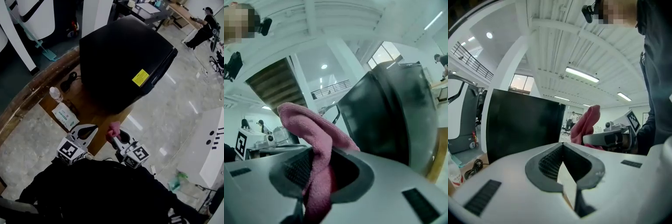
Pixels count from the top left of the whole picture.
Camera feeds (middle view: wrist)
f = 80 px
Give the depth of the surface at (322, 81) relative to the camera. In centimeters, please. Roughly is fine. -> 717 centimeters
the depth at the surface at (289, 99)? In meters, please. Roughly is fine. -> 2.24 meters
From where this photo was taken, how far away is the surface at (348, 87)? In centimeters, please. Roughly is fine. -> 775 centimeters
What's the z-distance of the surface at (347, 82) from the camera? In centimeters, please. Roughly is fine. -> 778 centimeters
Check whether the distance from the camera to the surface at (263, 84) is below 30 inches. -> no
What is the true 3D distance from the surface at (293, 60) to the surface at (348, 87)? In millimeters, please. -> 7034 millimeters
